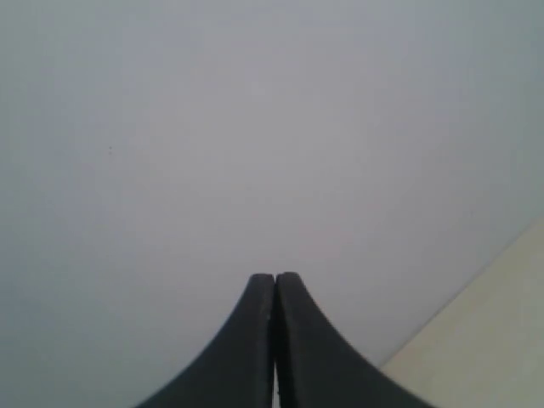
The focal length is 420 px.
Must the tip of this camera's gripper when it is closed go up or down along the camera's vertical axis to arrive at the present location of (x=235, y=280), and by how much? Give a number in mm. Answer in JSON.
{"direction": "down", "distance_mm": 99}

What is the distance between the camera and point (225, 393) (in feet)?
0.207

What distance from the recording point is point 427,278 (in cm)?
61.7

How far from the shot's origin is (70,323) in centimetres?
61.7

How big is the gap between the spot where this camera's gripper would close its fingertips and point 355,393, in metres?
0.058

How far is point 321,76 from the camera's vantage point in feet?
1.685

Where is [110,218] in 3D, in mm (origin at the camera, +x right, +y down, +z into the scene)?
(-216, 41, 566)

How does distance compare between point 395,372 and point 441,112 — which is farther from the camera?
point 395,372

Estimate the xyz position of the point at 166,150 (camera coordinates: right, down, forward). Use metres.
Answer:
(-0.134, -0.049, 0.538)

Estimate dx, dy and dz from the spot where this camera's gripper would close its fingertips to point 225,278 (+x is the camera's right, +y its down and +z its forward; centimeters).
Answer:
(-6.6, 9.6, 48.4)

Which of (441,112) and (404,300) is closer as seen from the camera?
(441,112)

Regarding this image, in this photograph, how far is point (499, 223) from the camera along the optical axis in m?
0.592

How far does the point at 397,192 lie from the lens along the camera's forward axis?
1.870 ft

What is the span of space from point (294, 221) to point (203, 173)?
0.140m

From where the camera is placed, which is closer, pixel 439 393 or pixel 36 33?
pixel 36 33

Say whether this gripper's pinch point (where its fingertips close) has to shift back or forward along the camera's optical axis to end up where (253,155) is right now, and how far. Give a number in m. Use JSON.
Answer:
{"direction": "forward", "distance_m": 0.424}

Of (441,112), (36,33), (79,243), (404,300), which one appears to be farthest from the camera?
(404,300)

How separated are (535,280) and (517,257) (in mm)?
54

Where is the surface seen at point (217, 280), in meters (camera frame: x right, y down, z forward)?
(-0.077, 0.134, 0.605)

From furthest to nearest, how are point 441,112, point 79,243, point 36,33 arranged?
point 79,243, point 441,112, point 36,33

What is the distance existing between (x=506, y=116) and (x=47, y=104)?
1.879 ft

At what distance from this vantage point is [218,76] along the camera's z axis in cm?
50.9

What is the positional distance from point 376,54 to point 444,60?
84 millimetres

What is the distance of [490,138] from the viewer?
550 mm

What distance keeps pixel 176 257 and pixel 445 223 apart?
1.247 feet

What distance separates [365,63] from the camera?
1.678 feet

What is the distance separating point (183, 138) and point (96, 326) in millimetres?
315
